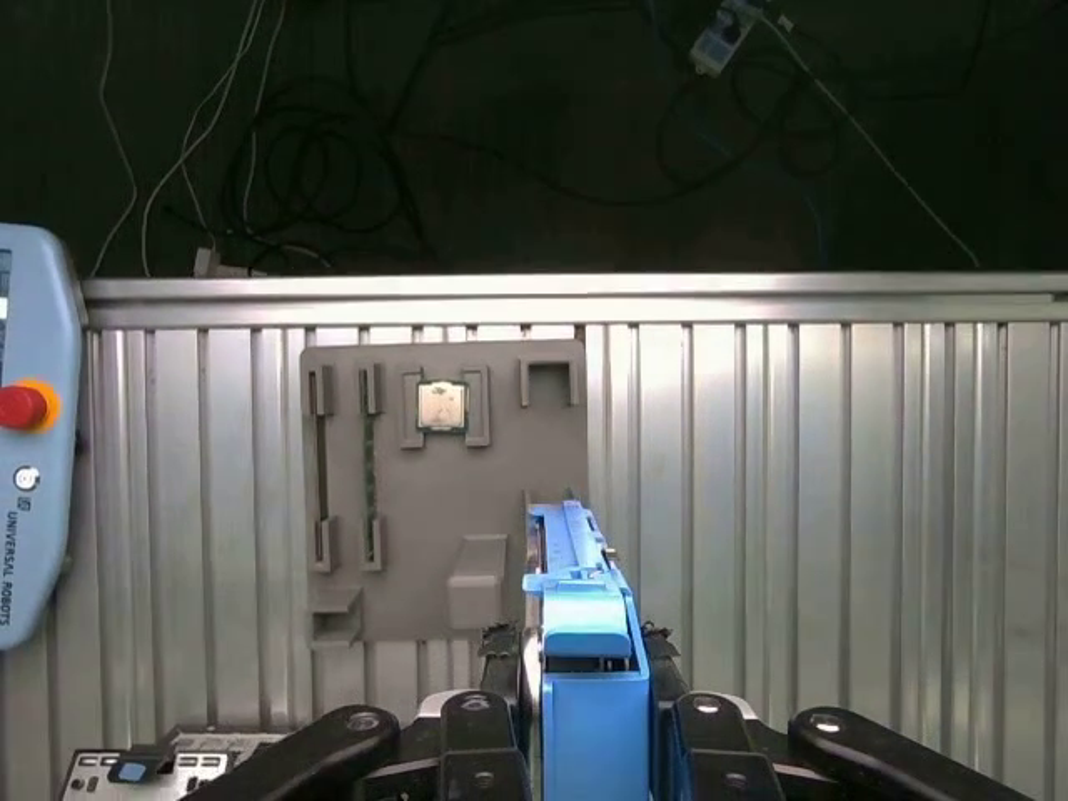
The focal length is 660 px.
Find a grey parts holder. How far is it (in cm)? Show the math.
Location: (431, 441)
Opposite edges: (307, 497), (585, 487)
Apparent span = sqrt((585 - 307)**2 + (497 - 487)**2) = 278 px
Physical span ~ 19.9 cm
Distance from the camera = focal length * physical span / apparent span = 660 * 19.9 / 278 = 47.2 cm
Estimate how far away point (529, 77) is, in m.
1.274
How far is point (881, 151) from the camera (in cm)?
129.7
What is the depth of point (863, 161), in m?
1.298
